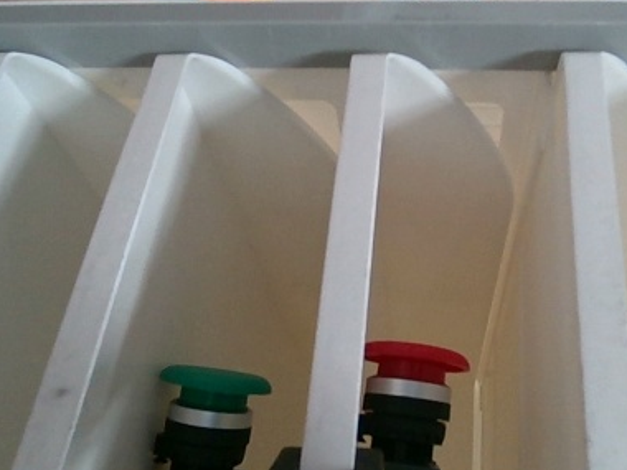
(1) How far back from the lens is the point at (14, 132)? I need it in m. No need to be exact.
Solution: Roughly 0.24 m
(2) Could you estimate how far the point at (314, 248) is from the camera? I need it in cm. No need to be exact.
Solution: Roughly 31 cm
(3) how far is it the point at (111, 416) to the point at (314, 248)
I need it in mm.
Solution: Roughly 151 mm
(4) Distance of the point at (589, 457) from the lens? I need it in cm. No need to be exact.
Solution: Roughly 13 cm
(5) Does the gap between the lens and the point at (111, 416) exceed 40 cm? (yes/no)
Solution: No
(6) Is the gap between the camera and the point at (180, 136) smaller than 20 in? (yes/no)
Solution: Yes
